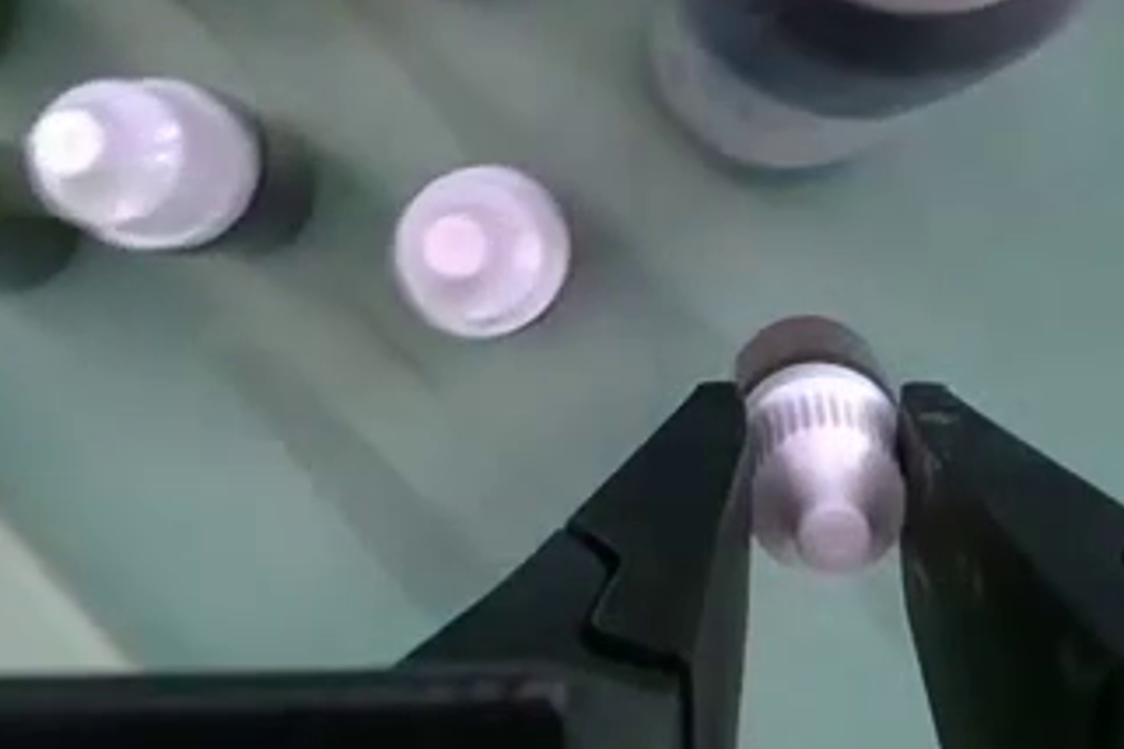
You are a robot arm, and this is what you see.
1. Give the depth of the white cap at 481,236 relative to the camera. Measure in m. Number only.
0.118
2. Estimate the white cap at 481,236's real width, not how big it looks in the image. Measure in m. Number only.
0.018
